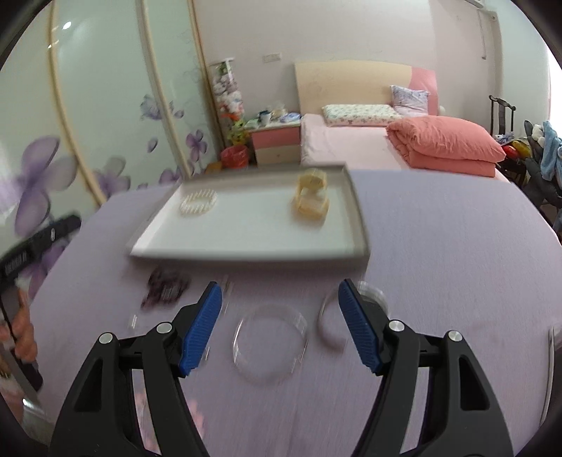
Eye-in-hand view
Judging by eye, the surface at [132, 103] is 92.7 centimeters from the camera.
From the lens, the surface at [221, 47] is about 154.2 centimeters away.
Looking through the camera, the surface at [390, 288] is about 19.9 centimeters away.
Comparing the surface at [251, 90] with the surface at [405, 159], the object at greater depth is the surface at [251, 90].
The offset in depth of the surface at [321, 139] relative to the surface at [398, 309] is 120.4 centimeters.
As the crow flies, the surface at [321, 139] to the surface at [251, 90] is 107.2 centimeters.
